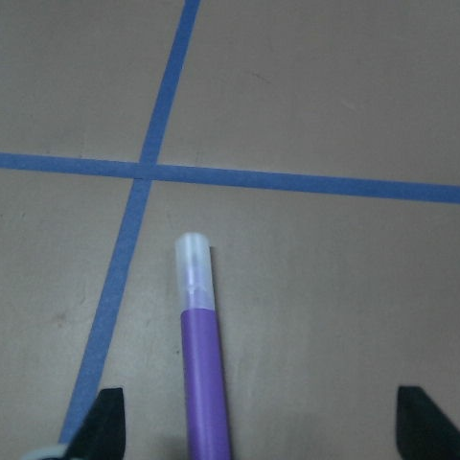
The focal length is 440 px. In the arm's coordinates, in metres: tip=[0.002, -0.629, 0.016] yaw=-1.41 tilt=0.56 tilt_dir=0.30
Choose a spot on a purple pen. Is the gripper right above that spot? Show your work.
Purple pen: pixel (203, 379)
Going straight down, the gripper lands at: (263, 396)
Error right in the picture ≈ -0.023 m
Error up in the picture ≈ 0.006 m
Picture right, in the arm's axes = (cos(yaw), sin(yaw)) = (cos(-1.41), sin(-1.41)) = (0.160, -0.987)
Picture up, in the arm's axes = (-sin(yaw), cos(yaw)) = (0.987, 0.160)
Move = error right * picture right + error up * picture up = -0.023 * (0.160, -0.987) + 0.006 * (0.987, 0.160) = (0.002, 0.024) m
Goal = tip + move = (0.002, -0.629) + (0.002, 0.024) = (0.004, -0.605) m
Length of the move = sqrt(0.002^2 + 0.024^2) = 0.024 m
Lined up (within 0.02 m)? 0.024 >= 0.02, so no
